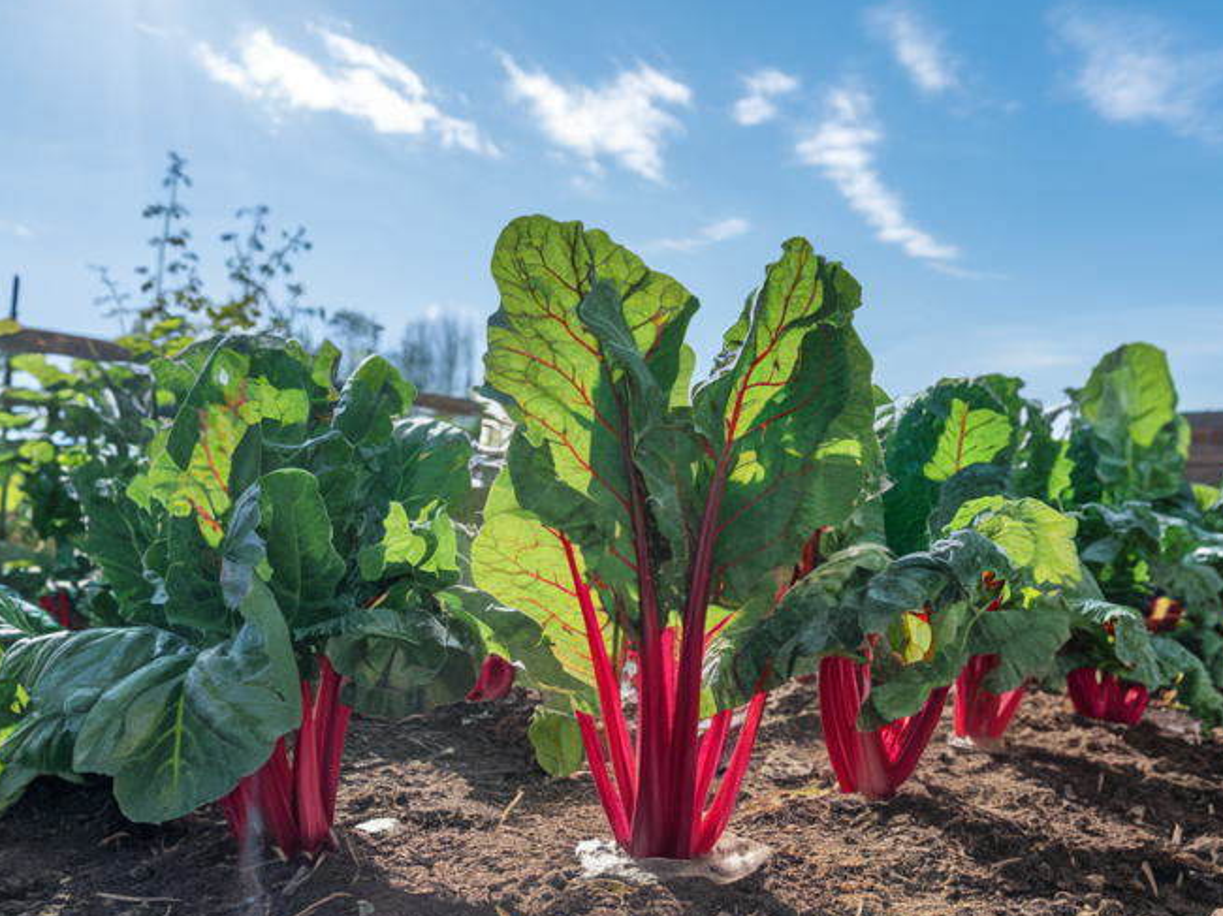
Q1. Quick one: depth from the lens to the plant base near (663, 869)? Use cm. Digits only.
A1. 98.5

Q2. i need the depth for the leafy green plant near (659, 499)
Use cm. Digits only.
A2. 90.8

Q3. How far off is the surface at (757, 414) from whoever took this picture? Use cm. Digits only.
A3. 94.5

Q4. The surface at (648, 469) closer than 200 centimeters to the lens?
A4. Yes.

